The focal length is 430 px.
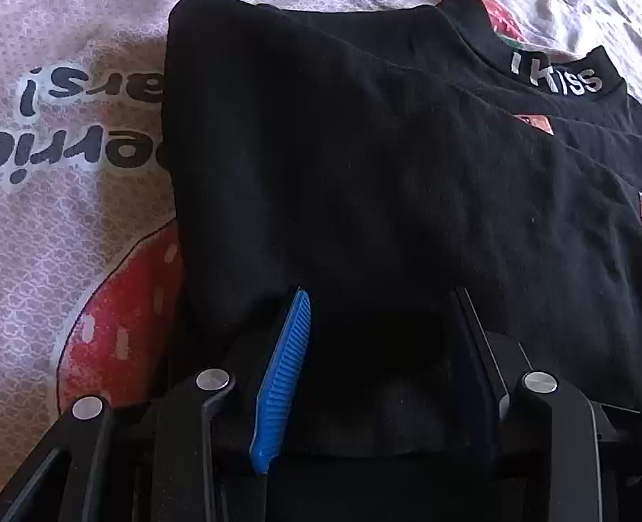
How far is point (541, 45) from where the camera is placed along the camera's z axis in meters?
0.26

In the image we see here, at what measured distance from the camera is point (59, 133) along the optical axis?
131mm

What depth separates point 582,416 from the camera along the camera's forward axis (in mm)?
64

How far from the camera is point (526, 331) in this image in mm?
130

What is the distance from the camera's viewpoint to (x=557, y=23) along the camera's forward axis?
281mm

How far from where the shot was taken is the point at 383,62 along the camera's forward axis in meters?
0.15

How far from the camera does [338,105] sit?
0.447 ft

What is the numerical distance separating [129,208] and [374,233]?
3.18 inches

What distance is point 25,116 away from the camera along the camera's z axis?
0.421ft

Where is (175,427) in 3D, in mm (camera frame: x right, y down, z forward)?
(-27, 31, 71)

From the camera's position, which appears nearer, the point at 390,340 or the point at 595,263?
the point at 390,340

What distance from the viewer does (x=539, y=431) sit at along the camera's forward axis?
0.219 ft

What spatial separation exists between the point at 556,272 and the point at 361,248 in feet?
0.24

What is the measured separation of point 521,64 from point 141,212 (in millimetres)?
211

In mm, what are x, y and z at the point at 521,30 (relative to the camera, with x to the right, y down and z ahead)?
(149, -172, 262)

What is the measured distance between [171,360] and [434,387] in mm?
76

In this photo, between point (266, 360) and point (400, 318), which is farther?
point (400, 318)

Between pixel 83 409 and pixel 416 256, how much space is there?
0.332ft

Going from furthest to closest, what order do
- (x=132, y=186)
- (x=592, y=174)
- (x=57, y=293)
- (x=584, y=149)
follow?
(x=584, y=149) → (x=592, y=174) → (x=132, y=186) → (x=57, y=293)

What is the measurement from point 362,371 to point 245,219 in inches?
2.17

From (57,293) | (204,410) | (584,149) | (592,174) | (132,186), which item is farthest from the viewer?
(584,149)

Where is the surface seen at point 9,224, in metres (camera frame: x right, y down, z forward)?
(-0.106, -0.007, 0.116)

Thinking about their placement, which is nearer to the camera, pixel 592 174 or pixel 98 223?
pixel 98 223
